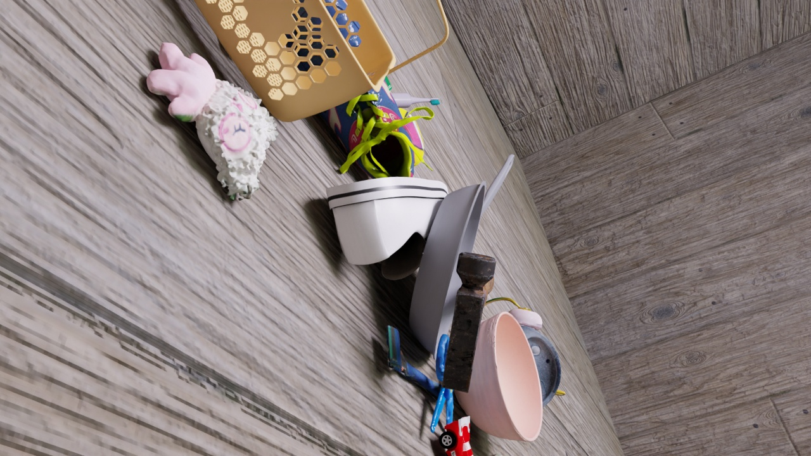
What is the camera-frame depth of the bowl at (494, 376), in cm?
70.4
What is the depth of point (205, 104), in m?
0.390
